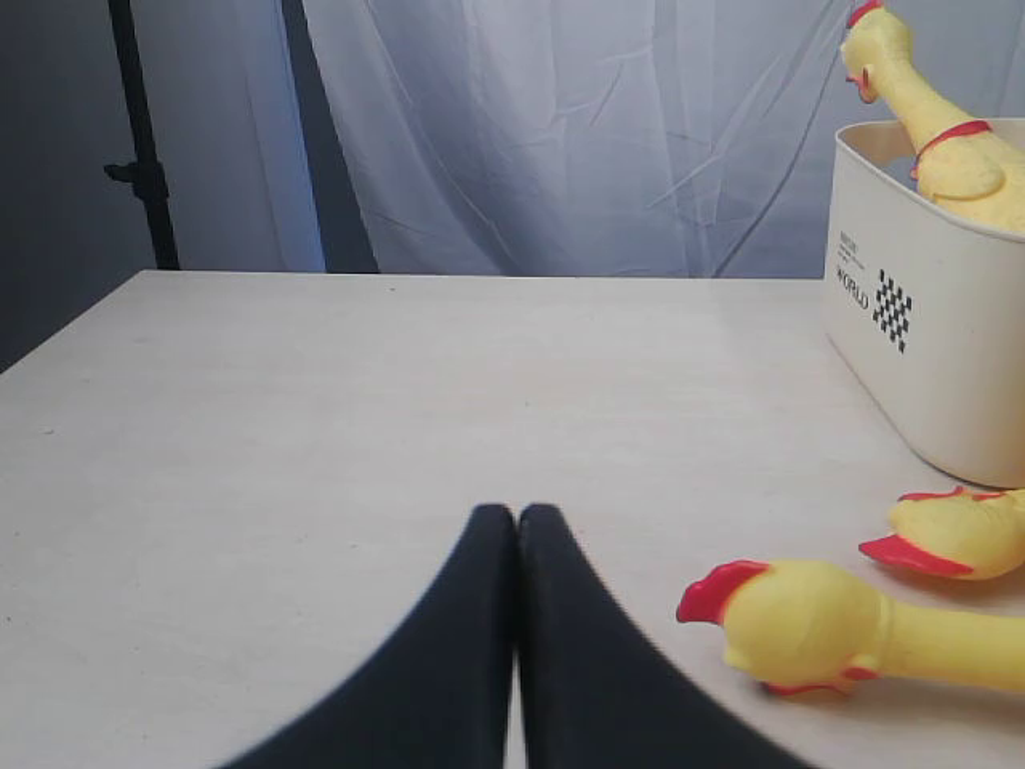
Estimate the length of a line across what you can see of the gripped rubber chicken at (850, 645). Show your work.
Physical size ≈ 4.7 cm
Edges: (850, 574), (850, 692)
Size in pixels = 692 − 574 = 118 px
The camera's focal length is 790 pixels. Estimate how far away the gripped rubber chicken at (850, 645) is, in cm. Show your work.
Depth = focal length × physical size ÷ size in pixels = 790 × 4.7 ÷ 118 = 31.5 cm
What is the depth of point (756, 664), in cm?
30.8
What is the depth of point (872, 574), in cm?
37.8
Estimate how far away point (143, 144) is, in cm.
76.2
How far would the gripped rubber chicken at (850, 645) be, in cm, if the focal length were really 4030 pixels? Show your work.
Depth = focal length × physical size ÷ size in pixels = 4030 × 4.7 ÷ 118 = 160.5 cm
